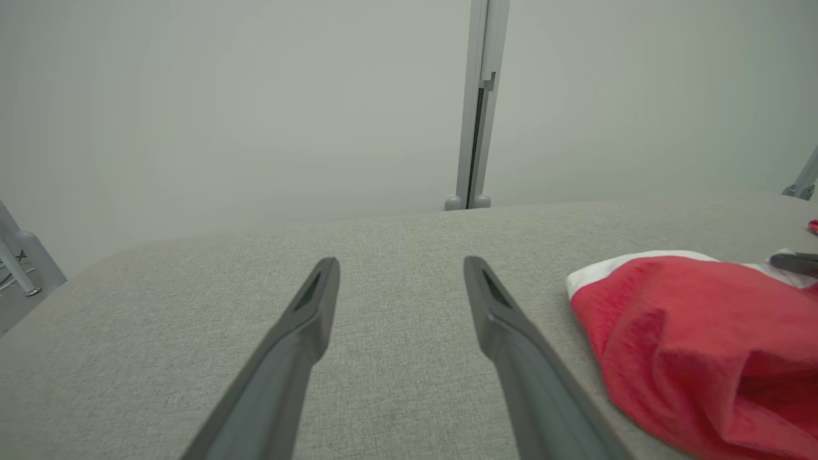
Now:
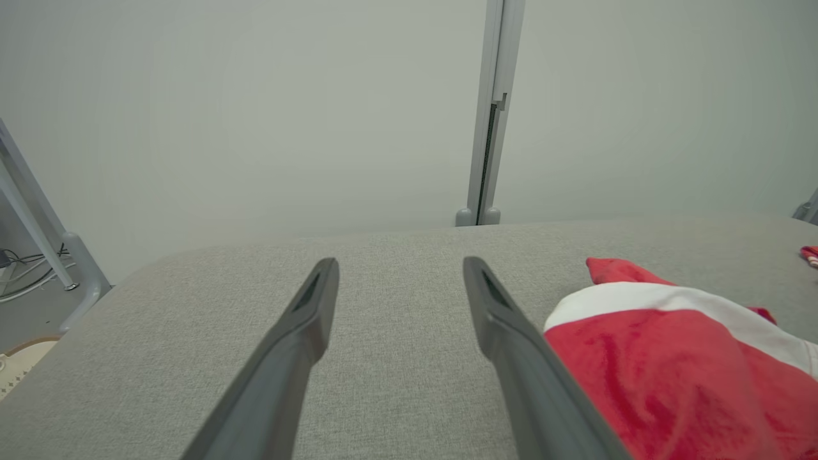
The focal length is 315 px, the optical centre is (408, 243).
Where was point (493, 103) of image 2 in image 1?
[481, 87]
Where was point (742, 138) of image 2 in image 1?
[731, 120]
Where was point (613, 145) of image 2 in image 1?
[604, 128]
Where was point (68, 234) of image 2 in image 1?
[23, 233]
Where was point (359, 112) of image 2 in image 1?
[339, 93]
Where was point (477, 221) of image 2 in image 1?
[467, 207]
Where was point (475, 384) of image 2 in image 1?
[484, 380]
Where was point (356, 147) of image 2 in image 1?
[337, 131]
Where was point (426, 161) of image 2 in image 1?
[412, 147]
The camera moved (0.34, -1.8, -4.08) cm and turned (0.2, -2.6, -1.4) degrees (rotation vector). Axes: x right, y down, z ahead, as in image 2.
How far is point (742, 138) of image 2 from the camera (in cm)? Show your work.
In image 1: (731, 120)
Lens distortion: too large to triangulate
Estimated depth ≈ 74.2 cm
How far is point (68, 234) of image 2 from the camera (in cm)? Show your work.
In image 1: (23, 233)
Lens distortion: too large to triangulate
Estimated depth ≈ 72.2 cm
